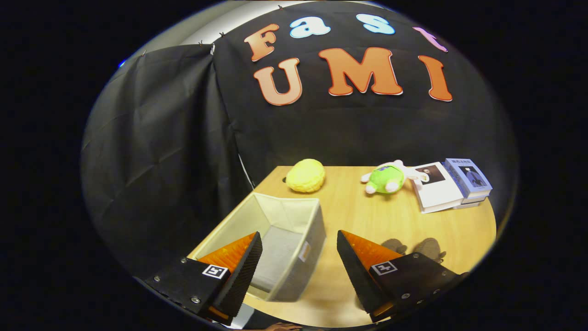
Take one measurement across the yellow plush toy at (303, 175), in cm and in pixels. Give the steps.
Actual size ≈ 15.0 cm
Endpoints: (286, 175), (325, 175)
Size in pixels = 325 − 286 = 39 px
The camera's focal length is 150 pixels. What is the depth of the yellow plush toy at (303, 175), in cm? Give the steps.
Distance from the camera = focal length × actual size ÷ size in pixels = 150 × 15.0 ÷ 39 = 57.7 cm
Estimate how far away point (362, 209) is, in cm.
45.1
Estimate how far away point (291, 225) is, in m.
0.39
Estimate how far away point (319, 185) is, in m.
0.58
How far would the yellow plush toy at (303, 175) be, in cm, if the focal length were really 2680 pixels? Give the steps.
Distance from the camera = focal length × actual size ÷ size in pixels = 2680 × 15.0 ÷ 39 = 1030.8 cm
